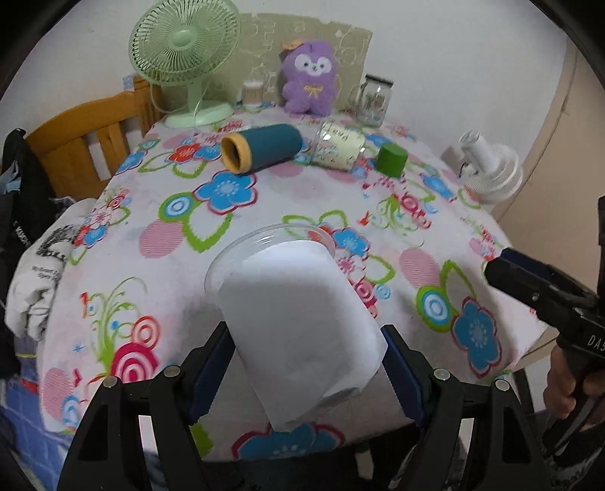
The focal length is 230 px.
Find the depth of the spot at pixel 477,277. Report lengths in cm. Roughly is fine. 25 centimetres, roughly.
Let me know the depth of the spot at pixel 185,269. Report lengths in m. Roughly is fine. It's roughly 0.20 metres from the lens.
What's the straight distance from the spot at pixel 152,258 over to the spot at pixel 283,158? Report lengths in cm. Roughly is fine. ~23 centimetres
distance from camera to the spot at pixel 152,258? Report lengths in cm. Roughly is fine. It's about 20 centimetres away.
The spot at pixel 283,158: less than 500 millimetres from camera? Yes.
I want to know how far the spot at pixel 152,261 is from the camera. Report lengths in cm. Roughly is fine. 20 centimetres or so.
